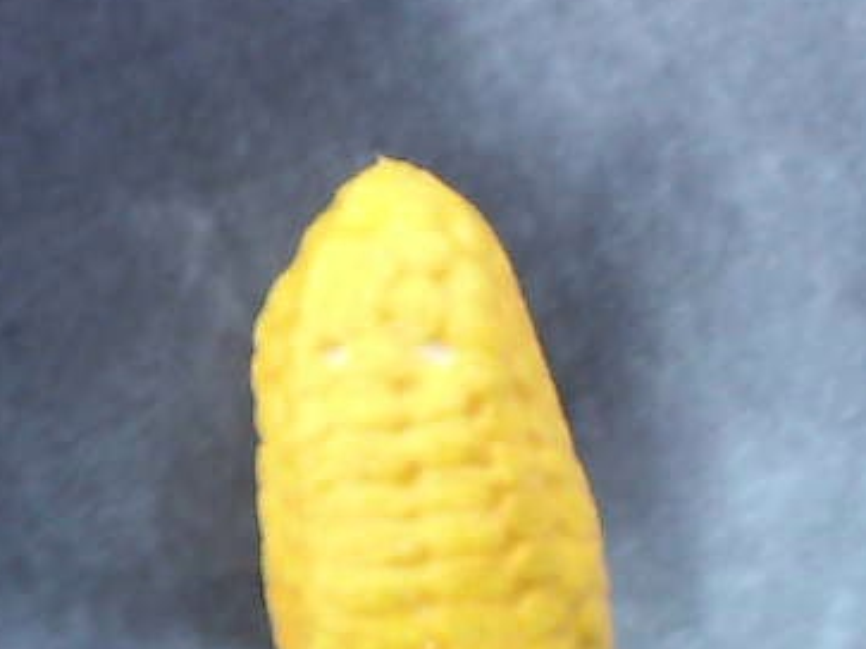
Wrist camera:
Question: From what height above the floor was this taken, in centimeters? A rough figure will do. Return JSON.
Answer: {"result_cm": 15}

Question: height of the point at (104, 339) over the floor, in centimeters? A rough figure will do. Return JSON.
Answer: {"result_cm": 0}

